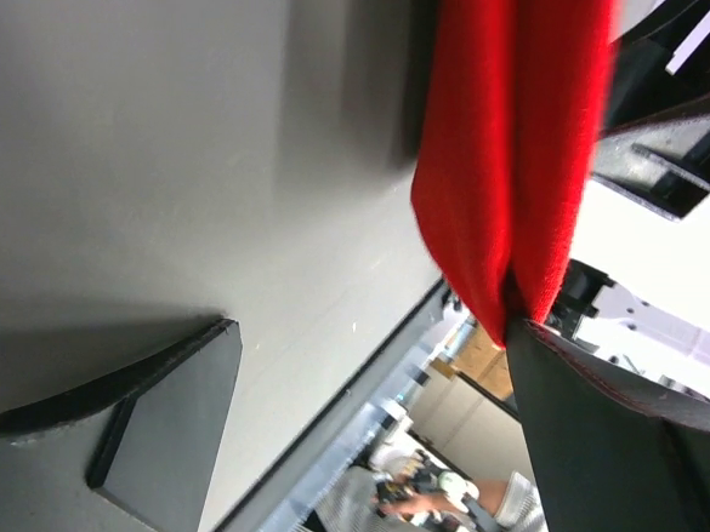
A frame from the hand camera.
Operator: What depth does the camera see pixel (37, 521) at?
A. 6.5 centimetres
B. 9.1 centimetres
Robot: A
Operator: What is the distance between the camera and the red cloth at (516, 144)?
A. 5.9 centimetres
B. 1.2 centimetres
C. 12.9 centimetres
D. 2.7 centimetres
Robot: C
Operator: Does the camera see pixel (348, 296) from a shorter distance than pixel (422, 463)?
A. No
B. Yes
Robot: B
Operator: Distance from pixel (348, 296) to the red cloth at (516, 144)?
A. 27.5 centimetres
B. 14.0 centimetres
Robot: B
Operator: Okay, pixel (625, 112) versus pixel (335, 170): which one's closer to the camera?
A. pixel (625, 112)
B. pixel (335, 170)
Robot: B
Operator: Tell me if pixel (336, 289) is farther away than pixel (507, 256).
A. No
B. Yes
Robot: B
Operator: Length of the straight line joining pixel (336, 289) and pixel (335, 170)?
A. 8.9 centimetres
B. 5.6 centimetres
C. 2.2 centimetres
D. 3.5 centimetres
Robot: A
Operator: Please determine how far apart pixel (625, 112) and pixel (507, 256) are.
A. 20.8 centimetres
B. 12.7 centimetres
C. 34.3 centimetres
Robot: A
